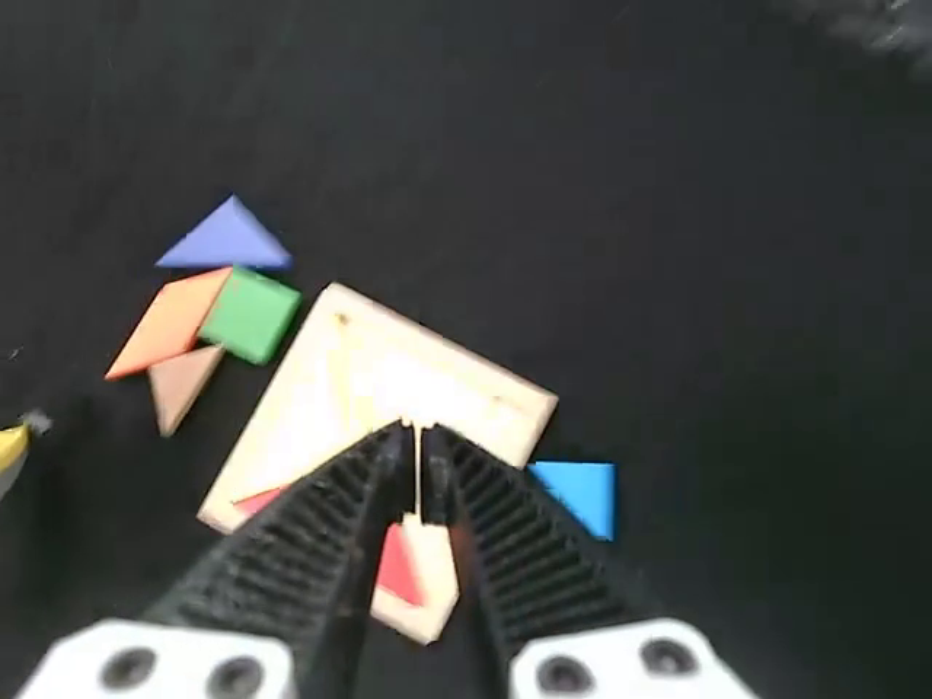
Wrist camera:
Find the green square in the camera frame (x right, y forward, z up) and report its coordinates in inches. (-3.8, 12.4, 0.6)
